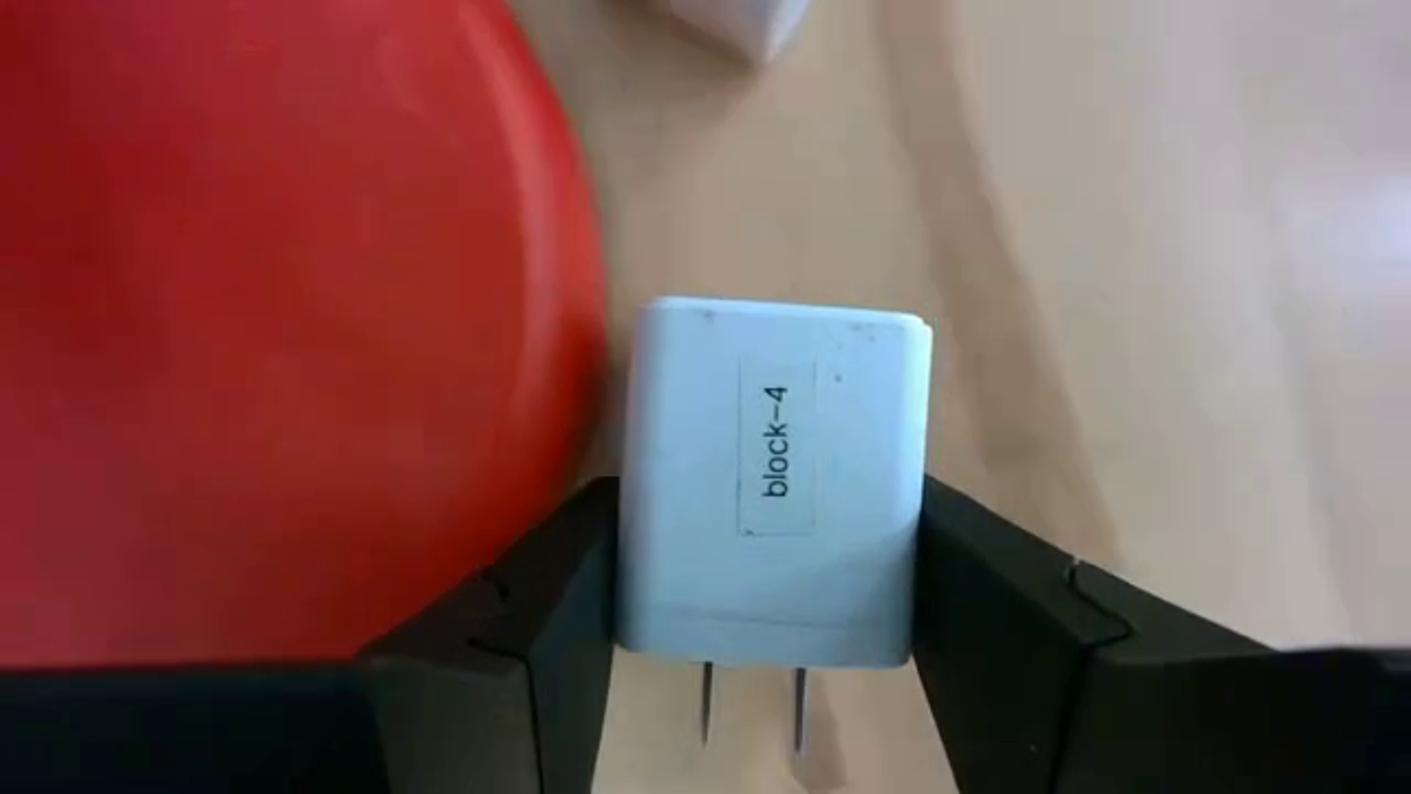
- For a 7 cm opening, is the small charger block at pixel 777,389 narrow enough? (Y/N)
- Y
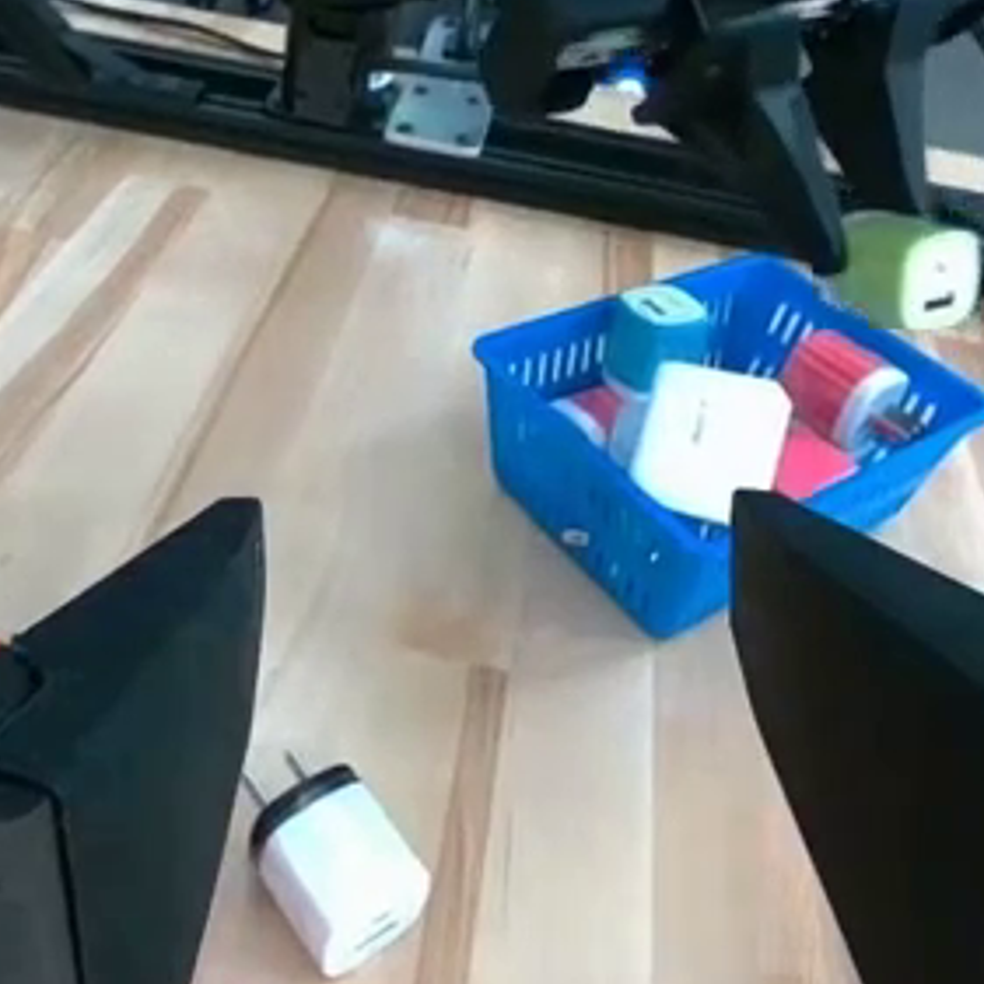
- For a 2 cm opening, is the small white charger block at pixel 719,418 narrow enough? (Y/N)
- N
